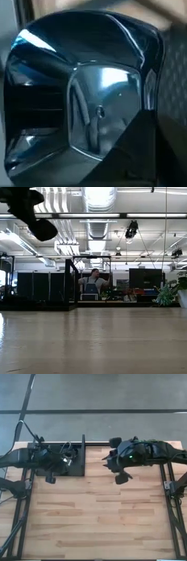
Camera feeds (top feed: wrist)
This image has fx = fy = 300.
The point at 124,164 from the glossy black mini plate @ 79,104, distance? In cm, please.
7.3 cm.

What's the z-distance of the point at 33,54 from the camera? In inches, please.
5.5 in.

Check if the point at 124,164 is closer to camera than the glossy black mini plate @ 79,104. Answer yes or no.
Yes.

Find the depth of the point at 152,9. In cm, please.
23.6 cm.

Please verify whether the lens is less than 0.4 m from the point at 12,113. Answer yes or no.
Yes.

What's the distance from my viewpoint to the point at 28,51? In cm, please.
14.0 cm.

